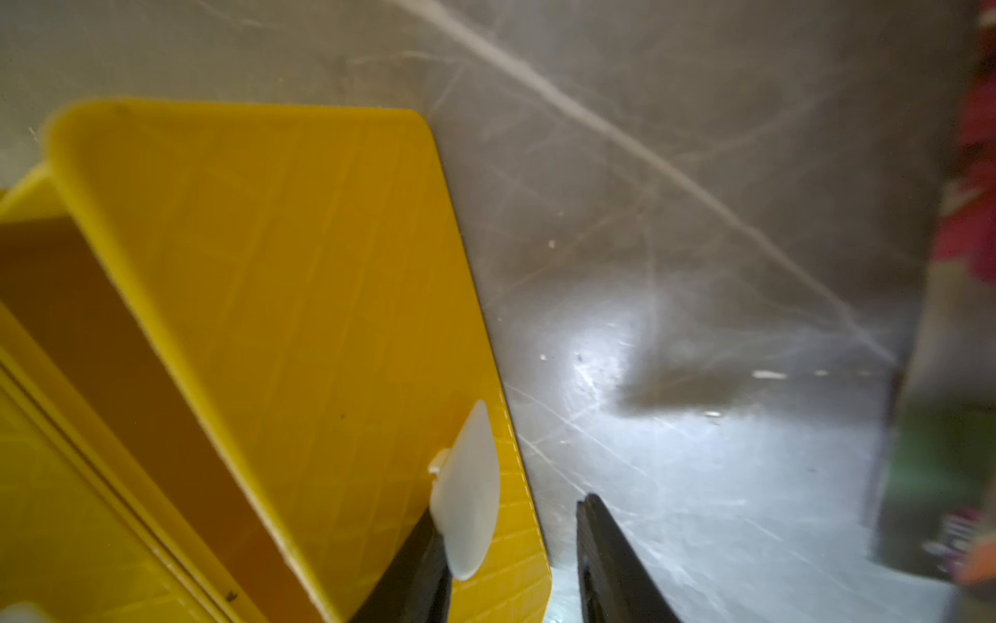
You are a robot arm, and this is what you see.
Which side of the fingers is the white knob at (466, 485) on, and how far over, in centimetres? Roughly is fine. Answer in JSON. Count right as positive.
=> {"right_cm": -1}
